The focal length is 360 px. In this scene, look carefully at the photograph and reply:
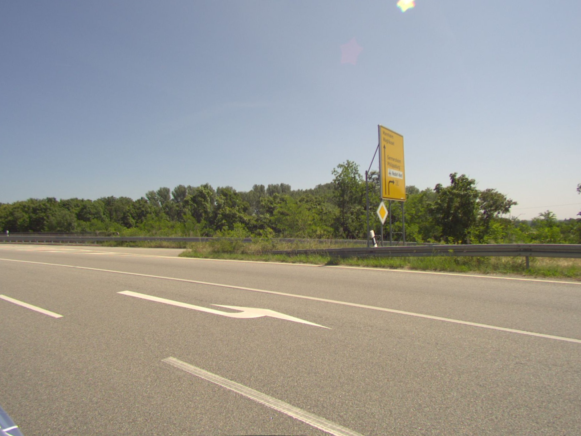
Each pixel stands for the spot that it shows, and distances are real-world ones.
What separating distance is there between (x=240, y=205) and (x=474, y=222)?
2091 cm

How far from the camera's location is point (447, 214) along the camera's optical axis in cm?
2234

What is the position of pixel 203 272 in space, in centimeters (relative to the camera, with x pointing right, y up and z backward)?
(-254, -152, -1037)

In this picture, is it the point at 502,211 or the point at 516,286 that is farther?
the point at 502,211

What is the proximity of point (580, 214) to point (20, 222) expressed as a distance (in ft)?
292

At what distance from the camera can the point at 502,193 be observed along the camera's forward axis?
22.3 meters

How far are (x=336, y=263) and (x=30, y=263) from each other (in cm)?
1142

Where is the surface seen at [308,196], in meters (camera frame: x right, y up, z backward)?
(2.43, 2.95, -50.10)

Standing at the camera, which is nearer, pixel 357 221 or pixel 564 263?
pixel 564 263

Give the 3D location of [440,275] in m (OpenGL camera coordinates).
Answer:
(3.56, -1.34, -8.89)

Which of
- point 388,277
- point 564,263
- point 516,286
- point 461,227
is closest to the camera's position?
point 516,286

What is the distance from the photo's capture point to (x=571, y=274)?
844 cm

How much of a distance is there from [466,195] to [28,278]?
21.2 m

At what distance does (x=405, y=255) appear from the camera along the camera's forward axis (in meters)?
11.0

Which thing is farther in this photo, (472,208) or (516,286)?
(472,208)

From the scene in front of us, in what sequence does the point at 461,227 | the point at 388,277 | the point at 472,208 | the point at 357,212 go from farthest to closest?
the point at 357,212 > the point at 461,227 > the point at 472,208 > the point at 388,277

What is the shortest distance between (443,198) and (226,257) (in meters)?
15.7

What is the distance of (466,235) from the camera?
2287 cm

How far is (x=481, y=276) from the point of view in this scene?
28.8ft

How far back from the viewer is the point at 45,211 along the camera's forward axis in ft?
245

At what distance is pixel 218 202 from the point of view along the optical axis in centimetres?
3398

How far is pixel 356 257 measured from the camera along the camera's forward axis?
11663 mm

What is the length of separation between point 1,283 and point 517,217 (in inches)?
998
